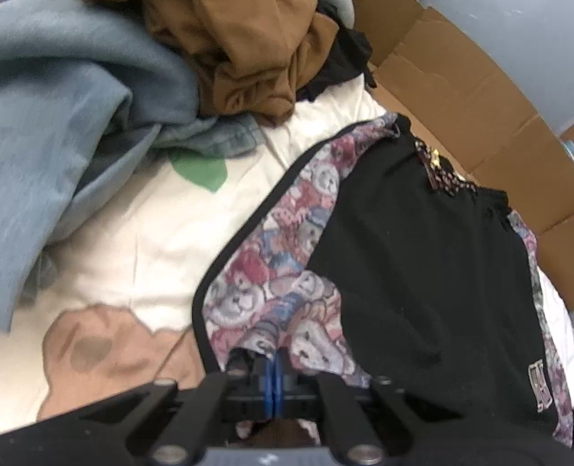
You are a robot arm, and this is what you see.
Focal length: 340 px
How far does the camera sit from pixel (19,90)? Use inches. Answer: 5.9 in
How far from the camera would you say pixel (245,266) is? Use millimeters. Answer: 221 mm
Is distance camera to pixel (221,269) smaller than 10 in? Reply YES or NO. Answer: YES
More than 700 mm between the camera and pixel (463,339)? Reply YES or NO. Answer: NO
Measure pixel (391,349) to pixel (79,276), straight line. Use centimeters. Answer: 24.4 cm
